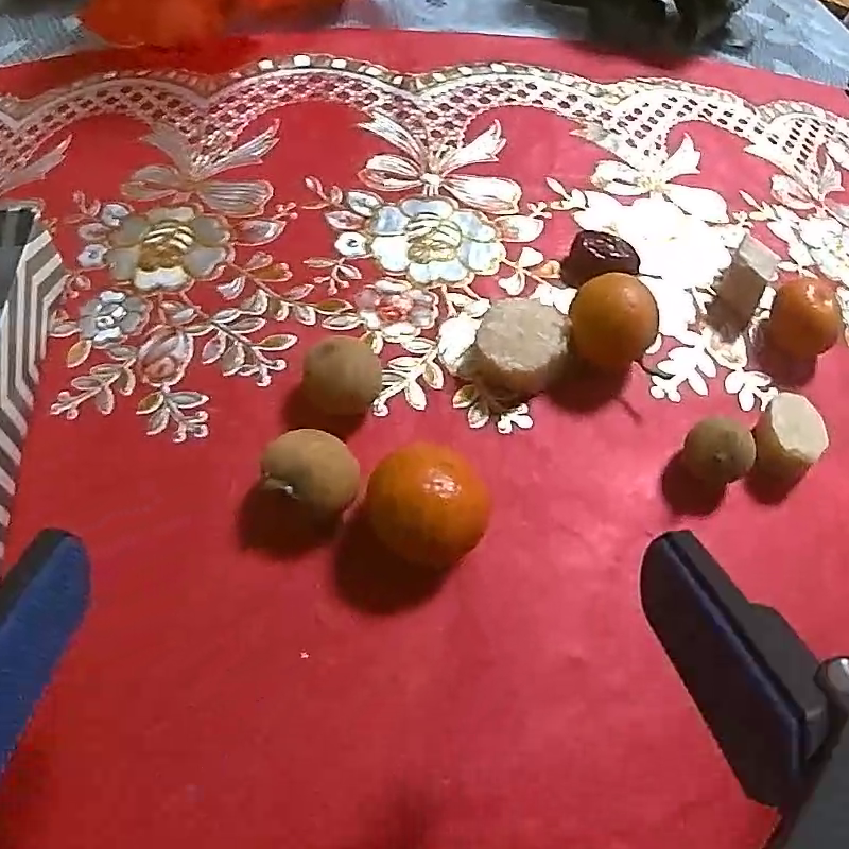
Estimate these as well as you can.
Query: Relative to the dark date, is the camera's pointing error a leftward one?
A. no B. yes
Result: B
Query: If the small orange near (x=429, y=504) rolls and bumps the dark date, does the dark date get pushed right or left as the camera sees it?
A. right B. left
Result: A
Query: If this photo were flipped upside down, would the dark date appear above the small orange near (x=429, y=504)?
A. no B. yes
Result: A
